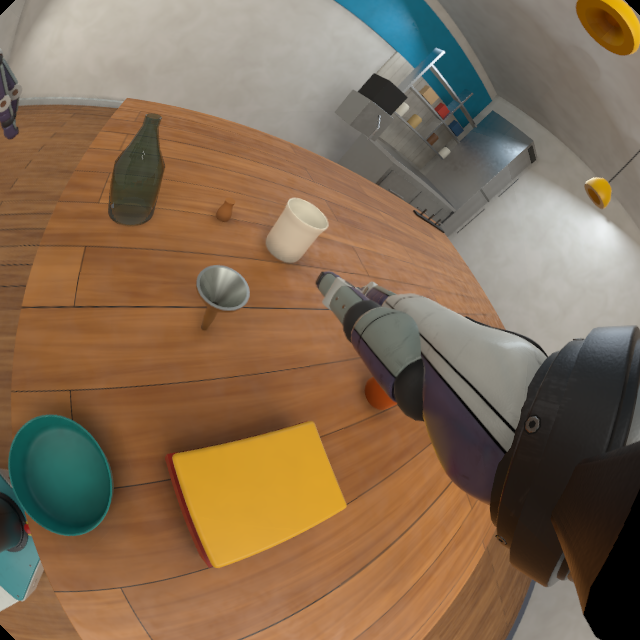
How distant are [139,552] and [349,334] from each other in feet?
1.175

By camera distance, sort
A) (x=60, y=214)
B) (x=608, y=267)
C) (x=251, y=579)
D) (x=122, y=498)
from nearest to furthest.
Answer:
(x=122, y=498)
(x=251, y=579)
(x=60, y=214)
(x=608, y=267)

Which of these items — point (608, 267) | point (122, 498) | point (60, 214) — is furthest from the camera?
point (608, 267)

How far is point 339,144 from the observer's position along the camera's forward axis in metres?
3.618

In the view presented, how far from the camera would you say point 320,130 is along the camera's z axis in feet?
10.782

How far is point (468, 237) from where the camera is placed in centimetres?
399.1

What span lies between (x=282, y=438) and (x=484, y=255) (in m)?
4.643

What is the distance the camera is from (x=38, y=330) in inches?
8.88

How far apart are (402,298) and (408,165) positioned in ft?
12.349

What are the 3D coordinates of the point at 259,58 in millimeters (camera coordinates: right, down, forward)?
(-719, -3107, 2015)

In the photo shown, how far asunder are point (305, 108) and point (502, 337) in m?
4.076

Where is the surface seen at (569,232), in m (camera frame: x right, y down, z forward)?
(3.784, -1.327, 2.619)

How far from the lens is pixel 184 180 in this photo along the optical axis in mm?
567

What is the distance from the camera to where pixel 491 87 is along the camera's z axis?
2839 mm

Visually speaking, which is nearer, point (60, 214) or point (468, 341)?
point (468, 341)

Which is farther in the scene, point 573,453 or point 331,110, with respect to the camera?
point 331,110

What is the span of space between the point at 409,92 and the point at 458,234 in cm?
258.5

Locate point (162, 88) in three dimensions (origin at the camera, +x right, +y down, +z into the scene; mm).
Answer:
(-1845, -2712, 1879)

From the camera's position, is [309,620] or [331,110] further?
[331,110]

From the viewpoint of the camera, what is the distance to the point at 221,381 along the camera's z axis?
0.379m

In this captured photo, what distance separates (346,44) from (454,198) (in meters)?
2.864

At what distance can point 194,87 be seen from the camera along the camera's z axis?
6.761ft

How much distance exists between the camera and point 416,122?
9.539 feet
